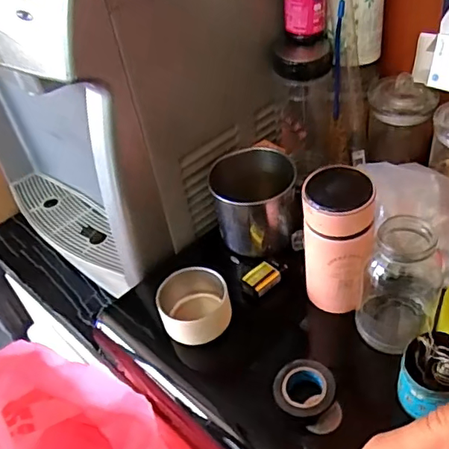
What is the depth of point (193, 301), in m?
0.483
